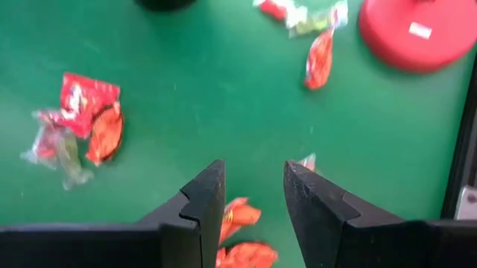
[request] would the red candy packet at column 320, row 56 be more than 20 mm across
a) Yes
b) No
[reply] a
